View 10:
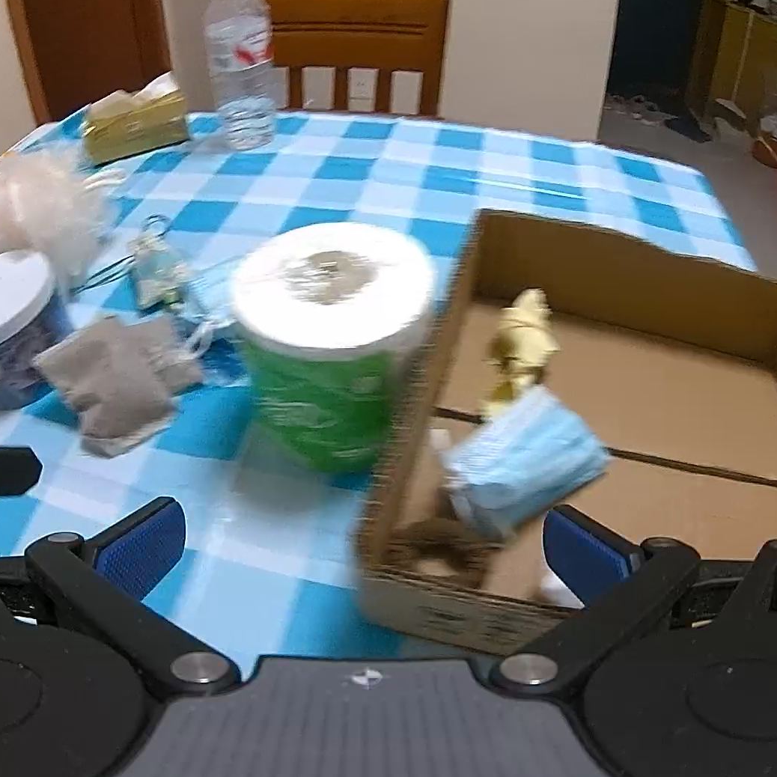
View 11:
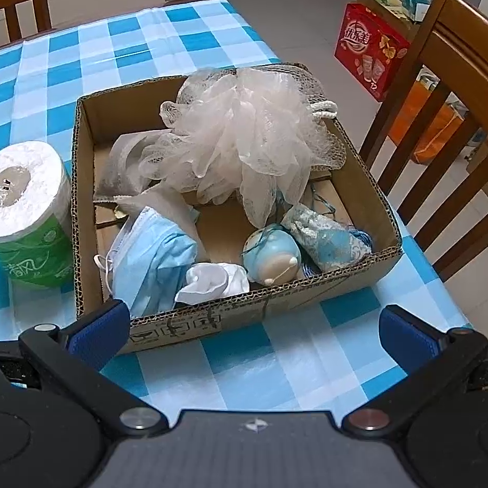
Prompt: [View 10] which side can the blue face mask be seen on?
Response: Right

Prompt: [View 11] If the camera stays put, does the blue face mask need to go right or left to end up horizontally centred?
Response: Right

